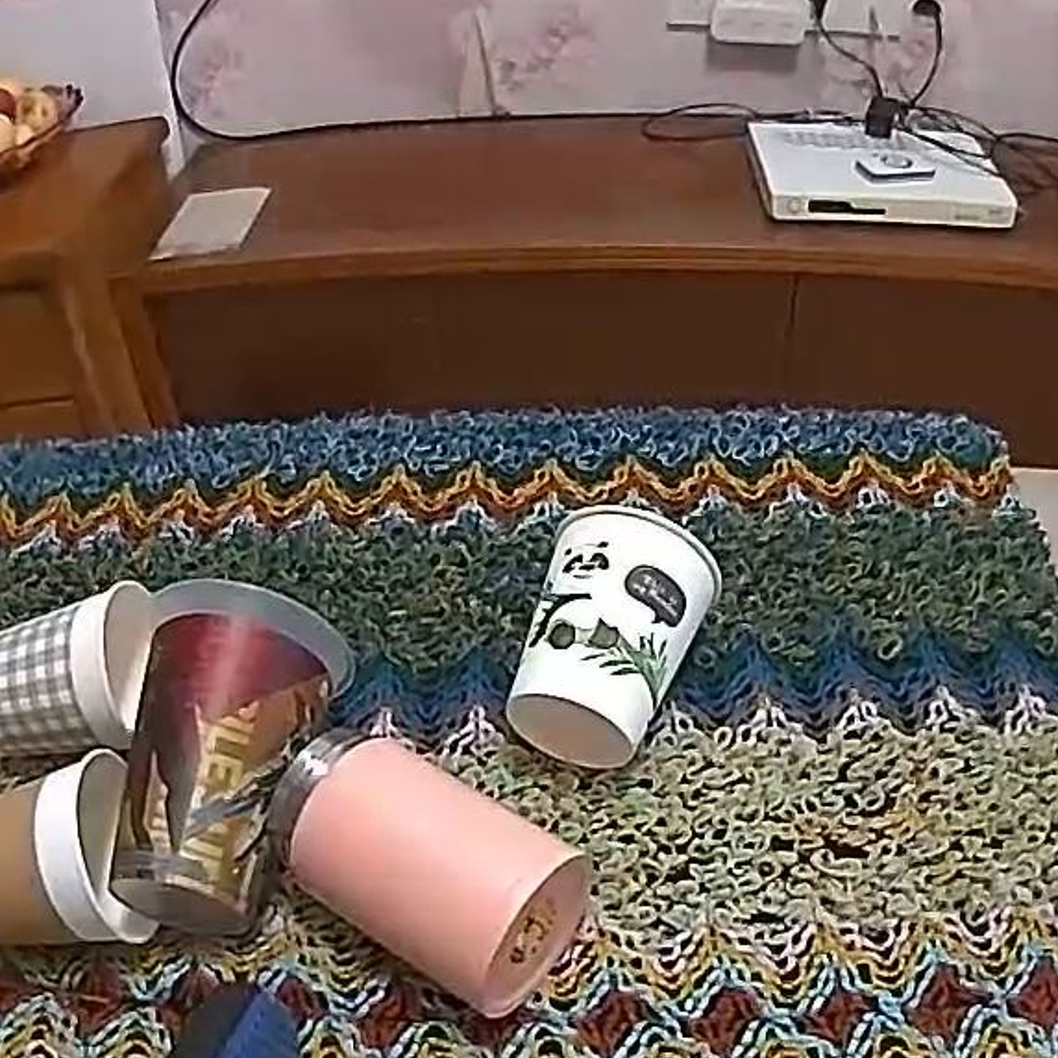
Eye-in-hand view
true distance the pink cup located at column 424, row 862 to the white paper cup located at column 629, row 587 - 13.5 cm
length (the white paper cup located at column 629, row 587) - 10.3 cm
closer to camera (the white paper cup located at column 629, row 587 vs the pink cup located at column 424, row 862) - the pink cup
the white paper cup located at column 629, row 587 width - 5.8 cm
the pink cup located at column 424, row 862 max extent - 11.5 cm
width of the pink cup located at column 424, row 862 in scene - 6.1 cm
